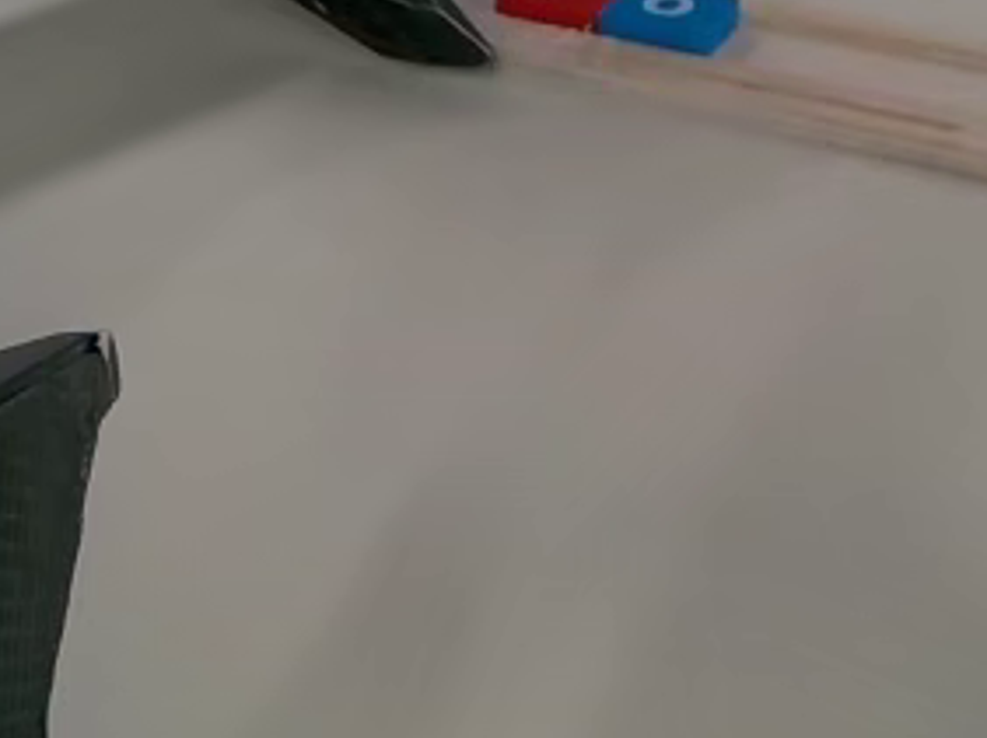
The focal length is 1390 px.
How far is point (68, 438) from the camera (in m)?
0.10
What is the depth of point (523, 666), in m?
0.20
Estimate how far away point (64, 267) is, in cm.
30.1
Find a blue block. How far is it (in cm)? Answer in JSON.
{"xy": [659, 15], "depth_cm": 37.7}
